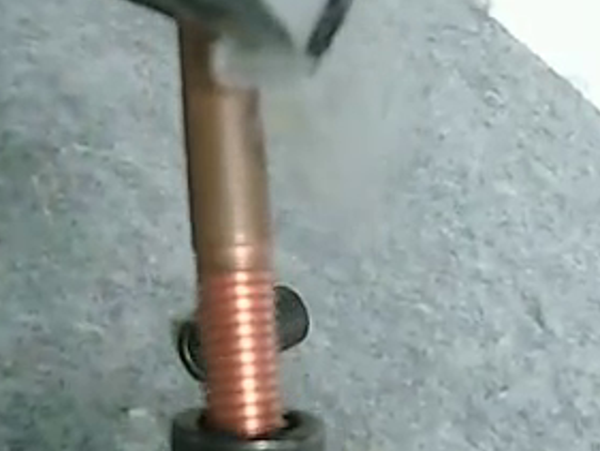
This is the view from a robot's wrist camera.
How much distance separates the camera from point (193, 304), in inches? approximately 10.3 in
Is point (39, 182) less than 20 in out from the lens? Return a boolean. true
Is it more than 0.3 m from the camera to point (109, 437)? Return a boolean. false
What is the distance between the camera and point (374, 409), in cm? approximately 26.3 cm
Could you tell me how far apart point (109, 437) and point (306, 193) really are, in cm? approximately 12.6 cm
